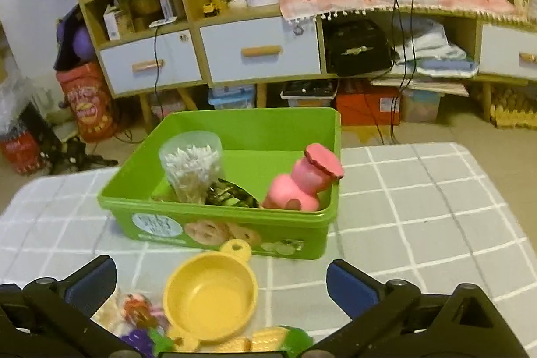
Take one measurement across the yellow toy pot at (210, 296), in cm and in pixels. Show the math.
Physical span ≈ 7.9 cm
Edge pixels: (167, 317), (255, 277)
Span in pixels = √((255 - 167)² + (317 - 277)²) = 97 px
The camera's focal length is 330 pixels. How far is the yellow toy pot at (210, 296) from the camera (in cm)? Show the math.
Distance = focal length × physical span / span in pixels = 330 × 7.9 / 97 = 26.9 cm
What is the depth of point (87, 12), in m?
0.972
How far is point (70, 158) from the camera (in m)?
1.057
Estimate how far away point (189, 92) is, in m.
1.162
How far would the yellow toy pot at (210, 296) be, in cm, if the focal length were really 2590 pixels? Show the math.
Distance = focal length × physical span / span in pixels = 2590 × 7.9 / 97 = 210.9 cm
